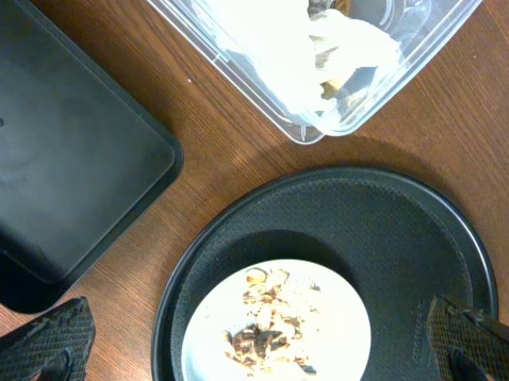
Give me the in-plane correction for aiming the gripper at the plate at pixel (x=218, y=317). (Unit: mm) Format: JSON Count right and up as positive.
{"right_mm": -43, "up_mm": -179}
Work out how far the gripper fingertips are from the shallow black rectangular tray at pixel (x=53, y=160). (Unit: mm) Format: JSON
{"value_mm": 271}
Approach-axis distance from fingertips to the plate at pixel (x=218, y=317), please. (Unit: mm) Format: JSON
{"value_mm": 172}
